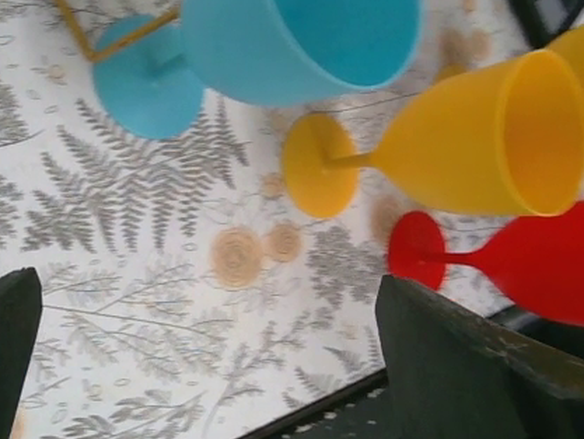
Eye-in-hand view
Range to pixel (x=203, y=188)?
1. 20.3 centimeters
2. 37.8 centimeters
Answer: 2
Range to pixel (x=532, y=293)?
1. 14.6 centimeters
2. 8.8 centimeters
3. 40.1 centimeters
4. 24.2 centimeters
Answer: 3
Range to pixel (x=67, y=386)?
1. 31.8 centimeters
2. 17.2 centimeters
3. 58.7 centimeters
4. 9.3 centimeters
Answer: 1
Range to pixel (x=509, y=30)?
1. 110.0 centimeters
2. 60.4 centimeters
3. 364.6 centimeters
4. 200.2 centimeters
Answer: 2
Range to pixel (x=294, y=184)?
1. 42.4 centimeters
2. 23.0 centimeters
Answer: 1
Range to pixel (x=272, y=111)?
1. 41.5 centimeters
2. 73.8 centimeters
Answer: 1
